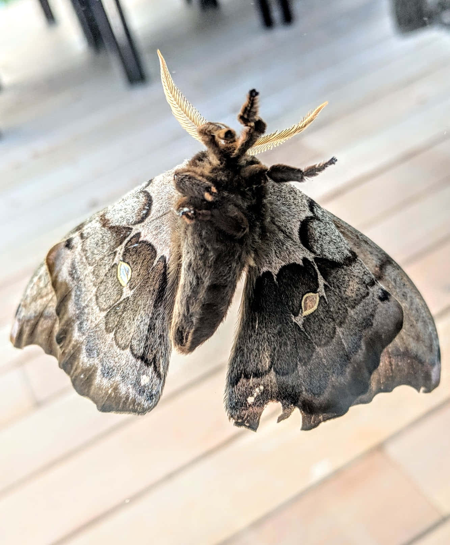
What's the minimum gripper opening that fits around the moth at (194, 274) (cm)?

~10.5 cm.

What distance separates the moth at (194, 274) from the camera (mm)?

~210 mm.

